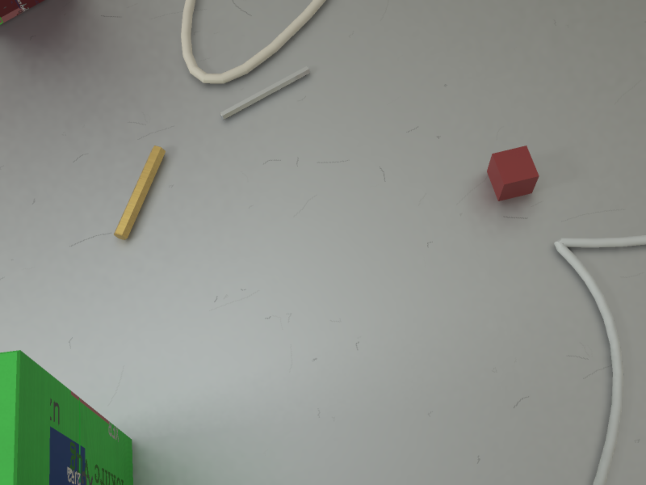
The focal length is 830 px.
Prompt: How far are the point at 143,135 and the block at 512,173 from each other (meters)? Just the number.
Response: 0.214

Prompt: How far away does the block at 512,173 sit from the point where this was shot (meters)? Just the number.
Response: 0.447

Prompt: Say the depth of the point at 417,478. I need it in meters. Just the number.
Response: 0.403

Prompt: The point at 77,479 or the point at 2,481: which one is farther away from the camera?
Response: point at 77,479

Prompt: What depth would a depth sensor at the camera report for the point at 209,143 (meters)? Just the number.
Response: 0.485

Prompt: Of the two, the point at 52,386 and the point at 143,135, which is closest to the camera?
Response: point at 52,386

